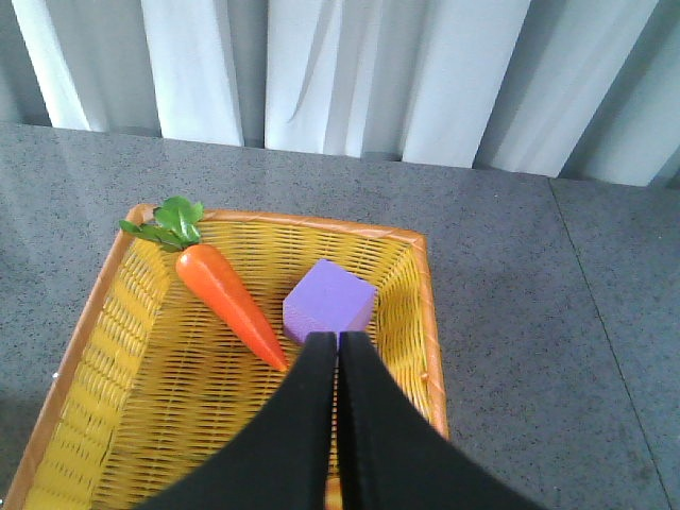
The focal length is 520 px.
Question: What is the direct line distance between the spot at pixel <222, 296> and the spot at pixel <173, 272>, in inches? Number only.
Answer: 2.9

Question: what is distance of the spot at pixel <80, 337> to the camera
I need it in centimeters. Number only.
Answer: 40.1

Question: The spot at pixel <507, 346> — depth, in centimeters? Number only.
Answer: 52.8

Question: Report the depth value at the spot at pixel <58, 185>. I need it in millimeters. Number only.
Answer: 593

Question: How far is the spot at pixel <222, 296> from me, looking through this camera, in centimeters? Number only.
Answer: 46.4

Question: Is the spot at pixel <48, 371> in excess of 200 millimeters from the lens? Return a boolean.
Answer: True

